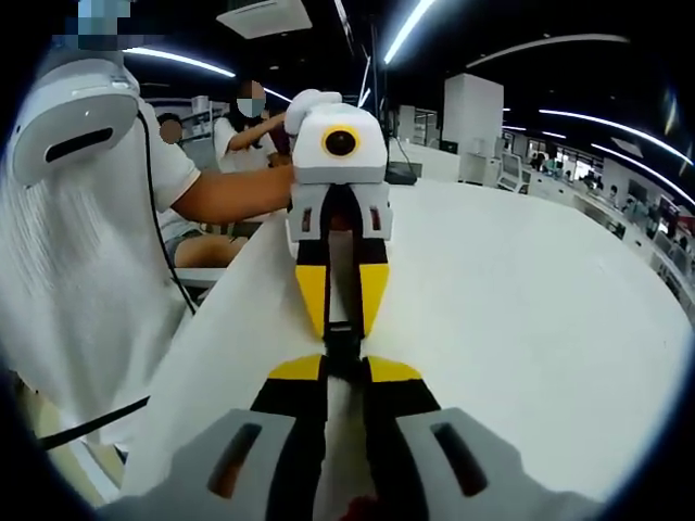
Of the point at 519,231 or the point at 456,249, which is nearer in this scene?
the point at 456,249

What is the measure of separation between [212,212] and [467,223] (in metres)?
0.422

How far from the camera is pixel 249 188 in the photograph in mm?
315

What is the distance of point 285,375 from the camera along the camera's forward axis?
0.302ft

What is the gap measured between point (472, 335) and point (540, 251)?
0.274m

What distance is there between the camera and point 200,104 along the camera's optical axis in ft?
12.195

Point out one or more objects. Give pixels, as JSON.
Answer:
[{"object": "white shirt", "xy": [76, 282]}]

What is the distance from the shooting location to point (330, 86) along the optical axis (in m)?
4.248

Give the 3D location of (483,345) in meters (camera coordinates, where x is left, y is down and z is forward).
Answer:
(-0.101, 0.061, 0.140)

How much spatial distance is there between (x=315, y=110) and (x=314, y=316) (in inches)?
6.17

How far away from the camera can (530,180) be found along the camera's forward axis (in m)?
2.177

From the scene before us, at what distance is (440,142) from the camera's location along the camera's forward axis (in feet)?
14.206

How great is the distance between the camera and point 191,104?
3.834 m

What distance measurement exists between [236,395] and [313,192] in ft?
0.518

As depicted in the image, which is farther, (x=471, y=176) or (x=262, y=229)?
(x=471, y=176)

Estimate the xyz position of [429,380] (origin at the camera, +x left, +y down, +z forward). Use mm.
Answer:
(-50, 71, 120)

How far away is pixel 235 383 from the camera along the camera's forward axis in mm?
110

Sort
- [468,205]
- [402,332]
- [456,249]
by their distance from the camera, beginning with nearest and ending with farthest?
[402,332] → [456,249] → [468,205]
